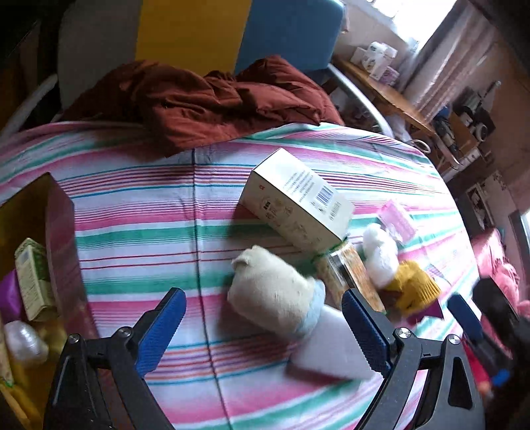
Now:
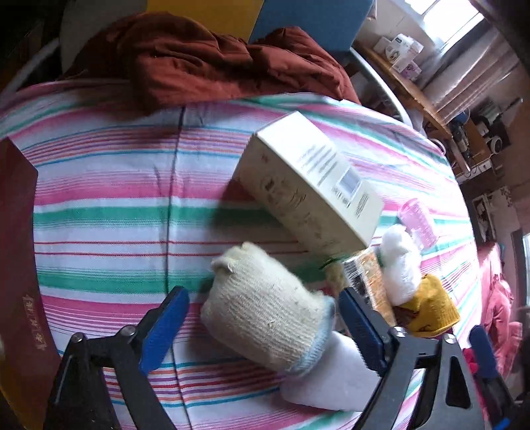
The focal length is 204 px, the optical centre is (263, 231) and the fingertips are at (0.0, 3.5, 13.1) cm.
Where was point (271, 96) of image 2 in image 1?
[261, 132]
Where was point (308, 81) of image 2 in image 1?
[289, 114]
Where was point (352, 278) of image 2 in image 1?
[337, 268]
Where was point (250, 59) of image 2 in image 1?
[241, 101]
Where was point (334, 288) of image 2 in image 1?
[324, 276]
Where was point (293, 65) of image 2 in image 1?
[276, 104]
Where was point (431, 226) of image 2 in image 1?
[408, 220]
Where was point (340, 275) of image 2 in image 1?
[327, 266]
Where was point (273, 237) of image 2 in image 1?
[274, 243]
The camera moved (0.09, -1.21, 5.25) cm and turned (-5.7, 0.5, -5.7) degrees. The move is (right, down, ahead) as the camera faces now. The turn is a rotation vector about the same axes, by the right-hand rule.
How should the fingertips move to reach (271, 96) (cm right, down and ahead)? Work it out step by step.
Match in image 1: (261, 132)
Lens distortion: too large to triangulate
Estimated depth ≈ 18.6 cm
Right of the camera ≈ 0.8 cm
Down from the camera ≈ -14.7 cm
Offset = (right, down, depth) − fingertips = (0.8, -14.7, 18.6) − (0.0, 3.5, 13.1) = (0.8, -18.2, 5.5) cm
Is that point where the fingertips would close? no
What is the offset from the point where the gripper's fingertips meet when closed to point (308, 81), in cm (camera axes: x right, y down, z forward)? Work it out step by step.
Match in image 1: (289, 114)
Lens distortion: too large to triangulate
Estimated depth ≈ 19.2 cm
Right of the camera ≈ 5.4 cm
Down from the camera ≈ -18.1 cm
Offset = (right, down, depth) − fingertips = (5.4, -18.1, 19.2) − (0.0, 3.5, 13.1) = (5.4, -21.6, 6.1) cm
Is that point where the fingertips would close? no
